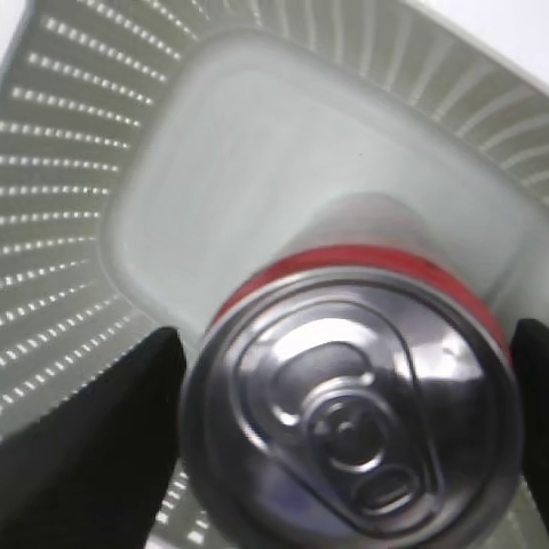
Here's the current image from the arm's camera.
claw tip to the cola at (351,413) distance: 31 millimeters
